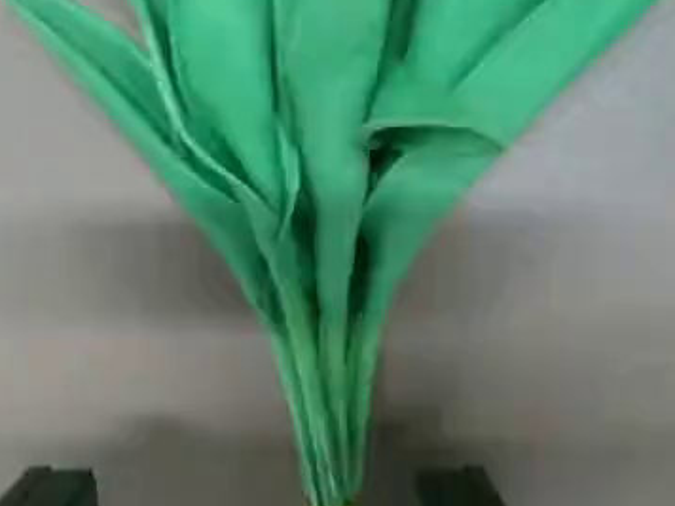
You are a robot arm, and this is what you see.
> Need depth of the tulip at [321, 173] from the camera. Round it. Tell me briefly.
0.15m from the camera.
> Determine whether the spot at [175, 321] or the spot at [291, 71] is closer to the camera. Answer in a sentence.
I'd say the spot at [291, 71].
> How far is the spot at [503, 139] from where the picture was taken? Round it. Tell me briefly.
Estimated at 0.15m.
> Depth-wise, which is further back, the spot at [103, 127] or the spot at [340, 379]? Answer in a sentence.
I'd go with the spot at [103, 127].
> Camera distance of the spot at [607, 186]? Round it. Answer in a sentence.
The spot at [607, 186] sits about 0.20m away.
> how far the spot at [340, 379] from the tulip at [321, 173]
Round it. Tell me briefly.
Looks like 0.05m.
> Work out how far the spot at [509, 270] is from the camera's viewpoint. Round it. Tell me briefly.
Approximately 0.20m.
